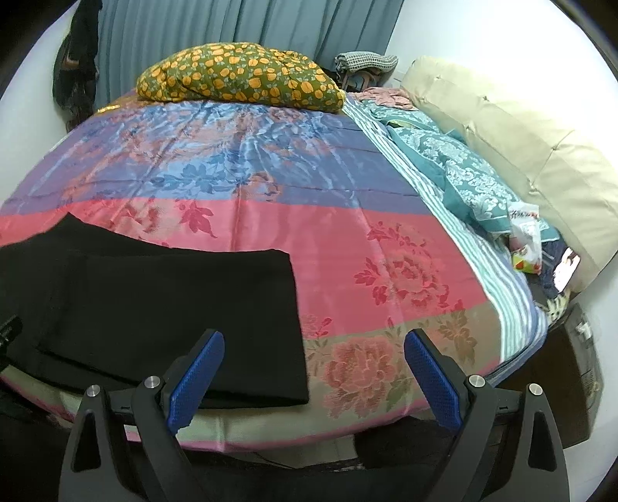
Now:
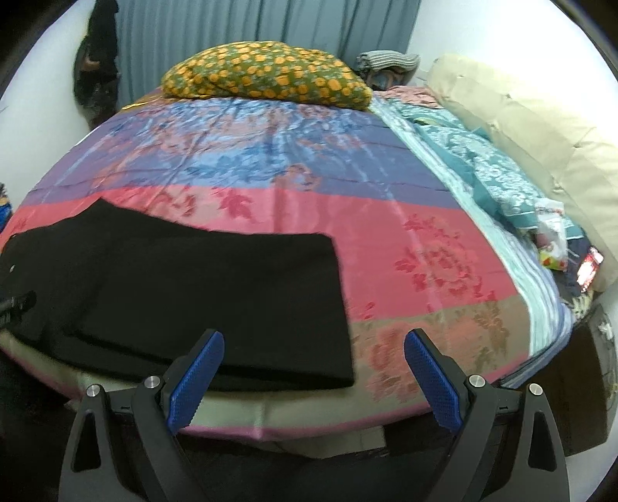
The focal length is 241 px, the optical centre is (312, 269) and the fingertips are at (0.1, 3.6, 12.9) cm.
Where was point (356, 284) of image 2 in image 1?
[313, 299]
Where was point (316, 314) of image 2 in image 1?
[270, 333]
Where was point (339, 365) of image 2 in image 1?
[294, 384]
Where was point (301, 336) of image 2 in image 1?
[255, 356]
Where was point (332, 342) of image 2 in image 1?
[286, 361]
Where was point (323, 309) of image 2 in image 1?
[277, 328]
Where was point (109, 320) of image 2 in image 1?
[82, 340]
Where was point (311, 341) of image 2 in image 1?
[265, 360]
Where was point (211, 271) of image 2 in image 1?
[170, 290]
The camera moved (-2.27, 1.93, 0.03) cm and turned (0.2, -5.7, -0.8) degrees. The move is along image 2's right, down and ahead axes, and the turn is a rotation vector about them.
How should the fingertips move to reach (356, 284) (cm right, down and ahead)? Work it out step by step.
Match in image 1: (313, 299)
Lens distortion: small
With the camera's turn undone = (313, 299) rotated by (-0.2, 5.7, 0.8) degrees = (337, 300)
Shift in x = 337 - 356 = -19 px
Pixels from centre = 337 - 312 = 25 px
Depth = (focal length * move right - pixels from centre * move ahead) / shift = (241 * (-2.27) - 25 * 0.03) / (-19) = (-547.07 - 0.75) / (-19) = -547.82 / (-19) = 28.8 cm
Right of the camera = (x - centre x) * depth / focal length = (356 - 312) * 28.8 / 241 = 5.3 cm
Down from the camera = (y - centre y) * depth / focal length = (284 - 269) * 28.8 / 241 = 1.8 cm
Offset = (right, down, depth) - fingertips = (5.3, 1.8, 28.8) - (0.1, 3.6, 12.9) = (5.2, -1.8, 15.9) cm
Between the fingers? no
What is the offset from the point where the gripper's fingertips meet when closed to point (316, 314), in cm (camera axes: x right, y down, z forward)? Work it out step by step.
Match in image 1: (270, 333)
Lens distortion: small
With the camera's turn undone = (270, 333) rotated by (-0.2, 5.7, 0.8) degrees = (293, 333)
Shift in x = 293 - 316 = -23 px
Pixels from centre = 293 - 312 = -19 px
Depth = (focal length * move right - pixels from centre * move ahead) / shift = (241 * (-2.27) - (-19) * 0.03) / (-23) = (-547.07 - (-0.57)) / (-23) = -546.5 / (-23) = 23.8 cm
Right of the camera = (x - centre x) * depth / focal length = (316 - 312) * 23.8 / 241 = 0.4 cm
Down from the camera = (y - centre y) * depth / focal length = (314 - 269) * 23.8 / 241 = 4.4 cm
Offset = (right, down, depth) - fingertips = (0.4, 4.4, 23.8) - (0.1, 3.6, 12.9) = (0.3, 0.8, 10.9) cm
Between the fingers? no
